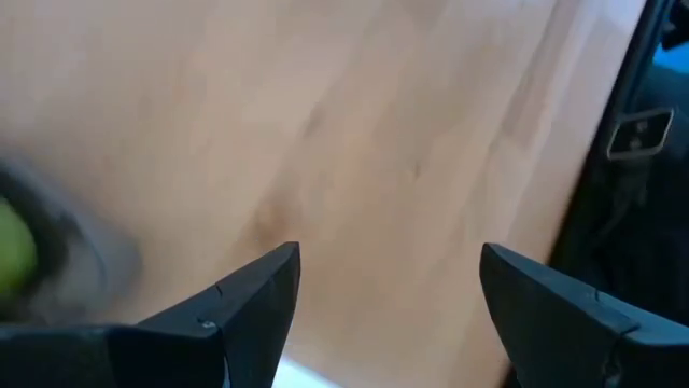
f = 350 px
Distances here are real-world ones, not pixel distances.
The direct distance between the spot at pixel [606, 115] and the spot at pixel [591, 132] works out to 25 millimetres.
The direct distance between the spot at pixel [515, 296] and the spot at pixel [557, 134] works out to 301 millimetres.
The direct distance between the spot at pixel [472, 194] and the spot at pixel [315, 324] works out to 165 millimetres.
